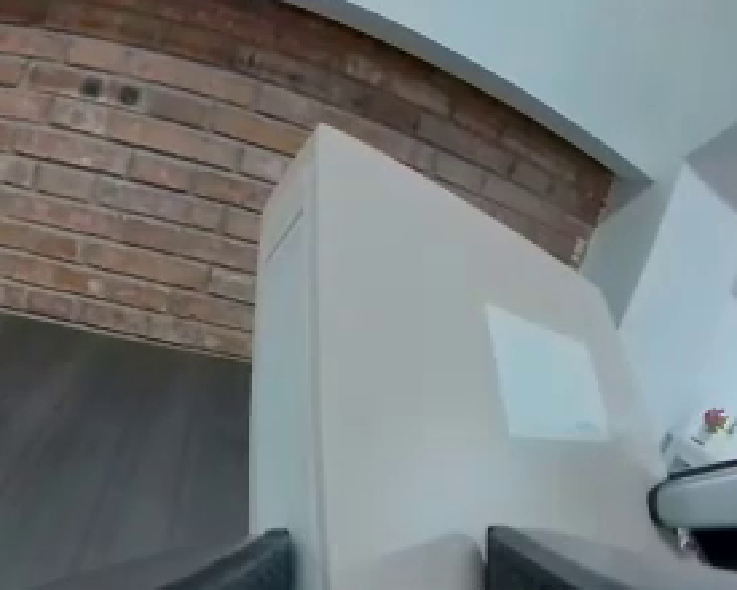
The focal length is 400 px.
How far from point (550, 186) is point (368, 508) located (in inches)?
37.95

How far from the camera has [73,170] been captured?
63.8cm

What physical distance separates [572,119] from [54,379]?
101.3cm

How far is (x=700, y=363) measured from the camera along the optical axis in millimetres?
934

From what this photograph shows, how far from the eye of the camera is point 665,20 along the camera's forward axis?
69.0 cm

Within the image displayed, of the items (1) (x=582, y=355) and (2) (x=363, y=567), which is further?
(1) (x=582, y=355)

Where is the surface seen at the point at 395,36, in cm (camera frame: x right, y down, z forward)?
(4.3, -44.6, 63.8)

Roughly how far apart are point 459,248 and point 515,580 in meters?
0.10

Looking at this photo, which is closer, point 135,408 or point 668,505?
point 668,505

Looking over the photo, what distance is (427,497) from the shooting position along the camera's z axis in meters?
0.10

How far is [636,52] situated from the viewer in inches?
27.48

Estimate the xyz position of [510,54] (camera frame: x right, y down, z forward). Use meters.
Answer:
(0.247, -0.432, 0.648)

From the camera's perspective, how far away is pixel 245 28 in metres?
0.65

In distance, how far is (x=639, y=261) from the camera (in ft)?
2.65

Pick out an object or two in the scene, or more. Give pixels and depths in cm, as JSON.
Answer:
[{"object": "folder", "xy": [408, 451], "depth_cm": 9.9}]

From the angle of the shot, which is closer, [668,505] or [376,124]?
[668,505]

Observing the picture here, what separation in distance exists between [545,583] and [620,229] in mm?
1023

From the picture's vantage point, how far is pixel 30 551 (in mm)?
270
